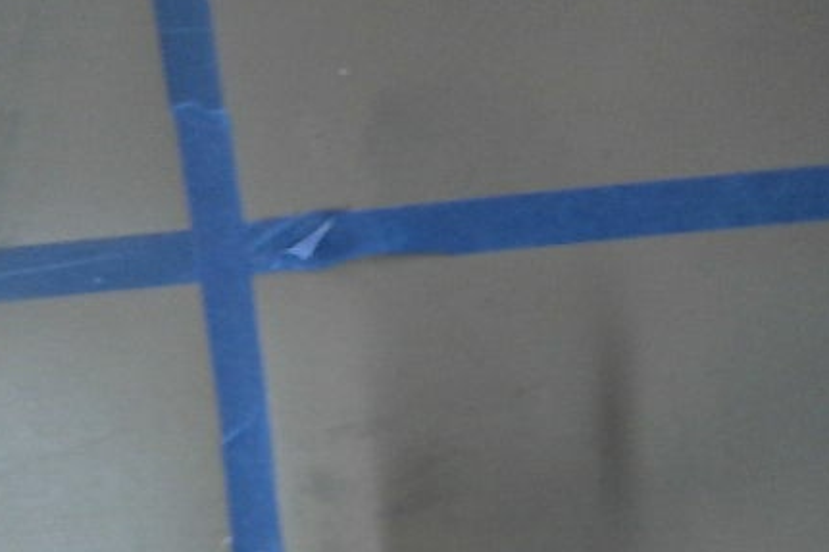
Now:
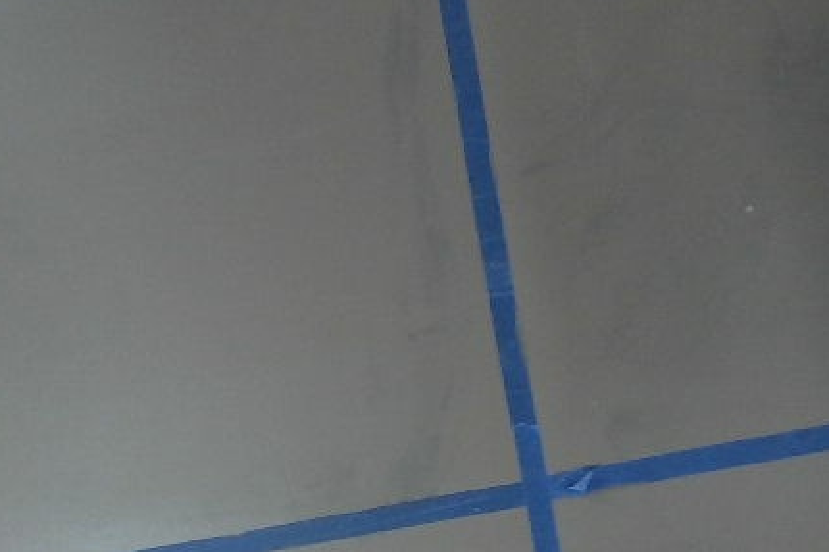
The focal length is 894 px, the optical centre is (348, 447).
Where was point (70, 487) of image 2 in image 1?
out of view
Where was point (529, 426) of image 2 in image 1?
[210, 108]
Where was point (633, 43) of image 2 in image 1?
out of view
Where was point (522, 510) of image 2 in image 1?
[191, 290]
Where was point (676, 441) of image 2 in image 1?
[509, 168]
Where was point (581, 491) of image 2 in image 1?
[310, 259]
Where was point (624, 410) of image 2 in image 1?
[408, 91]
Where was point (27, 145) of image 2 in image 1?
out of view
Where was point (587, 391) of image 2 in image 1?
[334, 40]
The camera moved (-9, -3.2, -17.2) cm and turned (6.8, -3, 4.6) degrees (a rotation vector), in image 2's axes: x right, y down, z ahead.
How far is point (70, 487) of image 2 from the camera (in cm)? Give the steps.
Same point in image 1: out of view, so can't triangulate
Depth by eye ≈ 35.3 cm
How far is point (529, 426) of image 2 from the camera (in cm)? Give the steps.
Same point in image 1: (210, 108)
Lens distortion: small
Without the rotation = (210, 108) rotated by (-6.8, 3, -4.6) degrees = (240, 236)
Parallax in x = 240 - 529 = -289 px
Pixels from centre = 240 - 348 = -108 px
Depth = (focal length × move right - pixels from centre × move ahead) / parallax = (894 × (-9) - (-108) × (-17.2)) / (-289) = (-8046 - 1857.6) / (-289) = -9903.6 / (-289) = 34.3 cm
